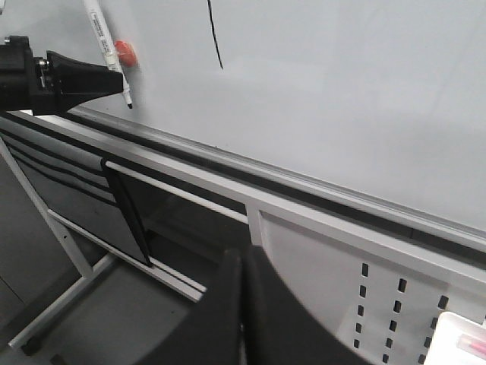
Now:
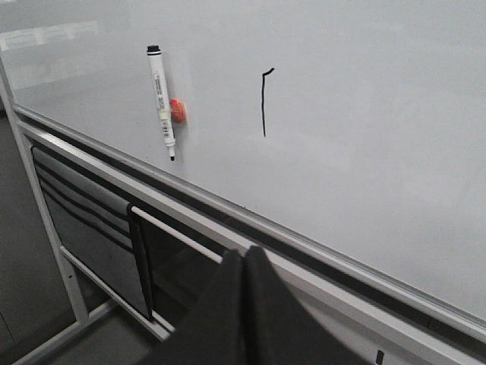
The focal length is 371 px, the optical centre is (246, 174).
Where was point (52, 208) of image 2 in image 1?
[28, 174]
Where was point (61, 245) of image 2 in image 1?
[48, 208]
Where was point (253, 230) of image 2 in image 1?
[228, 168]
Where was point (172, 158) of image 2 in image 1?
[130, 106]
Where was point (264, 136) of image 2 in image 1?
[222, 68]
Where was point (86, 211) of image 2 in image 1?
[62, 172]
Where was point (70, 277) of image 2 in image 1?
[65, 237]
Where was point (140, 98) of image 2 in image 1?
[83, 43]
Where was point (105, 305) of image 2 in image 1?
[107, 257]
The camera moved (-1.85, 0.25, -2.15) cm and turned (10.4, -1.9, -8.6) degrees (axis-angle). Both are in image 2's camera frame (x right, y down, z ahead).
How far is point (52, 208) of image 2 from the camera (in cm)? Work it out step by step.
Same point in image 1: (28, 174)
Lens distortion: small
Corrected for the turn = (28, 174) rotated by (-10.4, 1.9, 8.6) degrees = (40, 210)
Disparity in x = 40 - 52 = -12 px
Pixels from centre = 40 - 246 = -206 px
Depth = (focal length × move right - pixels from centre × move ahead) / disparity = (371 × (-1.85) - (-206) × (-2.15)) / (-12) = (-686.35 - 442.9) / (-12) = -1129.25 / (-12) = 94.1 cm
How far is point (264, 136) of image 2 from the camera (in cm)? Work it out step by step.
Same point in image 1: (222, 68)
Lens distortion: small
Corrected for the turn = (222, 68) rotated by (-10.4, 1.9, 8.6) degrees = (246, 136)
Disparity in x = 246 - 264 = -18 px
Pixels from centre = 246 - 246 = 0 px
Depth = (focal length × move right - pixels from centre × move ahead) / disparity = (371 × (-1.85) - 0 × (-2.15)) / (-18) = (-686.35 - 0) / (-18) = -686.35 / (-18) = 38.1 cm
